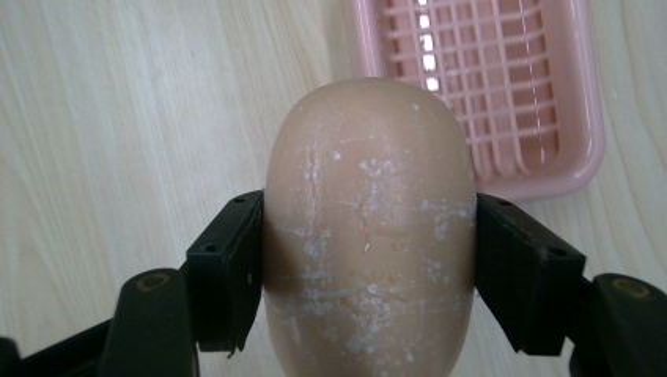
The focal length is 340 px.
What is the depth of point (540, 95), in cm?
14.0
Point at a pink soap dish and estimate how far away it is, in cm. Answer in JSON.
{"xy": [499, 54], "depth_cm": 14.4}
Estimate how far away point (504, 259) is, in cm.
7.5
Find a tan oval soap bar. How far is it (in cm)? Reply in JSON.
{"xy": [368, 200], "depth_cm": 7.2}
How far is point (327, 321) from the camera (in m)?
0.073
